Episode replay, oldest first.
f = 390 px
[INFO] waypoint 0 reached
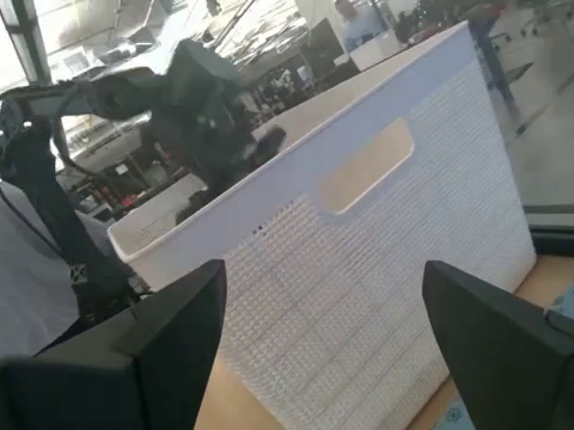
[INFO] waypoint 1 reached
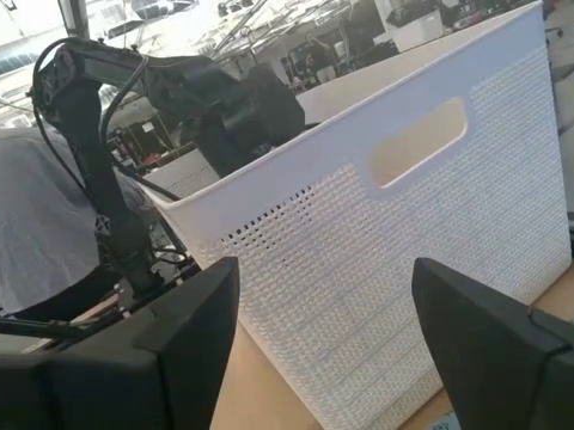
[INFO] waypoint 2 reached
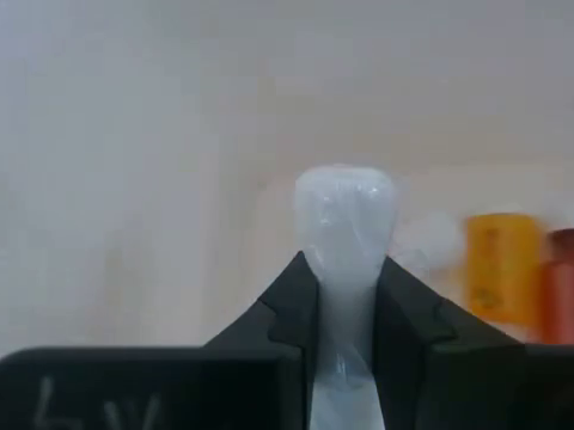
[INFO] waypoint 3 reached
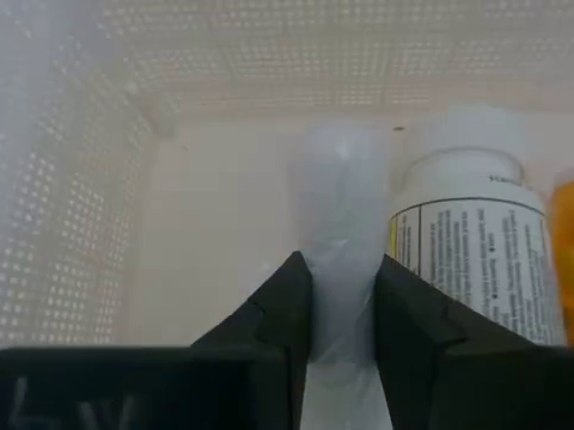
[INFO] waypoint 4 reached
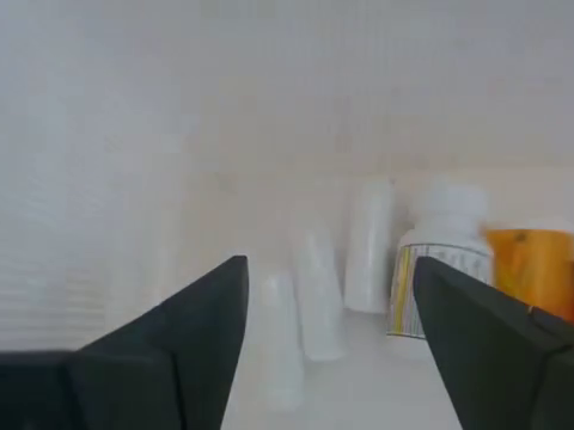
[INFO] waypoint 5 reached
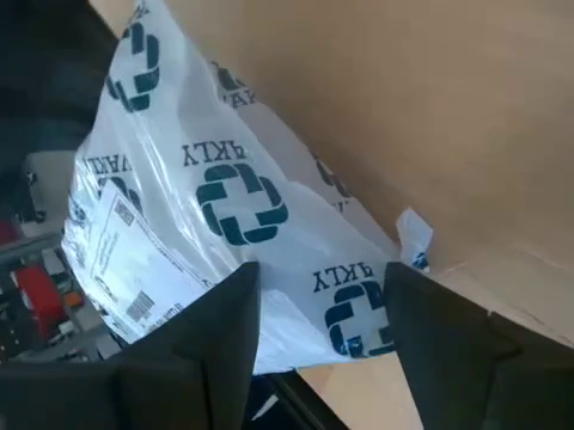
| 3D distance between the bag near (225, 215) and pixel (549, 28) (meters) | 0.084 |
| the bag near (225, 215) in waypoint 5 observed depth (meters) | 0.103 |
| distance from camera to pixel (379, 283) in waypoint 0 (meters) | 0.251 |
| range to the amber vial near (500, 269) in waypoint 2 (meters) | 0.233 |
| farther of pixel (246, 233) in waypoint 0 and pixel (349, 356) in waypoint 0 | pixel (349, 356) in waypoint 0 |
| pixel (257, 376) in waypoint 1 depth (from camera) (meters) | 0.394 |
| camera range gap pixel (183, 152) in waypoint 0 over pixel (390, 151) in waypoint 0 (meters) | 0.068 |
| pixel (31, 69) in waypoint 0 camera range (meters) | 3.269 |
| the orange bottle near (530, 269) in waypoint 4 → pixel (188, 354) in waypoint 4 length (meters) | 0.212 |
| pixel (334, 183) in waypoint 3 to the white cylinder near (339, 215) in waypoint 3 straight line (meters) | 0.008 |
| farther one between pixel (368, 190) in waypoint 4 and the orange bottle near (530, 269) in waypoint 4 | pixel (368, 190) in waypoint 4 |
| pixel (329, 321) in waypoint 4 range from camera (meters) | 0.237 |
